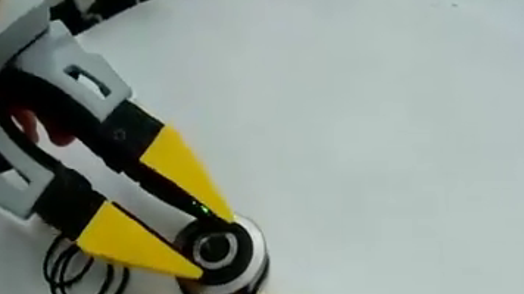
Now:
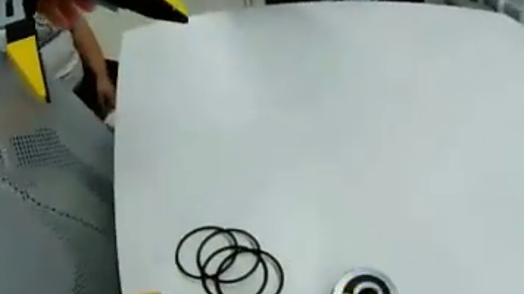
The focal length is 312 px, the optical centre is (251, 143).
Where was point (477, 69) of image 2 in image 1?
out of view
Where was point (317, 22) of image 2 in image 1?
[161, 13]
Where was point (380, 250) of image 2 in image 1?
[241, 192]
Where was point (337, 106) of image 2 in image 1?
[178, 69]
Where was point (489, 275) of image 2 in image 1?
[412, 171]
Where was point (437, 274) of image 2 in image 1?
[331, 194]
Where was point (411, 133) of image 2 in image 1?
[264, 62]
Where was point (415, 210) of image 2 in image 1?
[280, 134]
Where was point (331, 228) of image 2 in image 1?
hidden
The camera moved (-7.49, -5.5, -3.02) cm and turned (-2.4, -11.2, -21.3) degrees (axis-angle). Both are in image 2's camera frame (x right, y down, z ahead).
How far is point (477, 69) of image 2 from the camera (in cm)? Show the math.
Match in image 1: out of view, so can't triangulate
Estimated depth ≈ 40.8 cm
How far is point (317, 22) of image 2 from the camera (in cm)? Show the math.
Match in image 1: (161, 13)
Lens distortion: too large to triangulate
Estimated depth ≈ 50.0 cm
